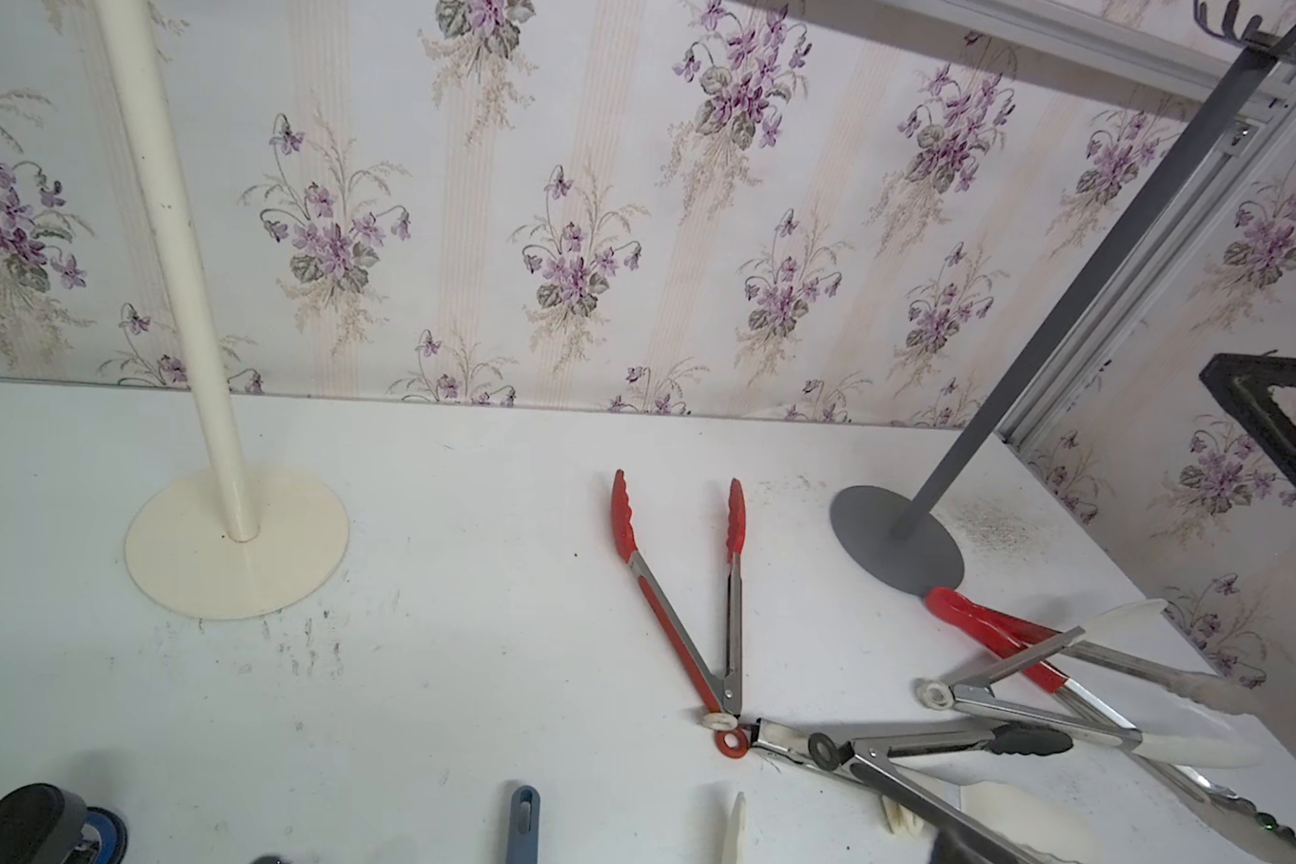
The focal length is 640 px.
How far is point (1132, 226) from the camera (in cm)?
29.6
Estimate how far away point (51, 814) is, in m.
0.278
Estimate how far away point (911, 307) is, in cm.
73.6
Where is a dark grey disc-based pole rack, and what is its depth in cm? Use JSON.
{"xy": [927, 556], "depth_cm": 63.9}
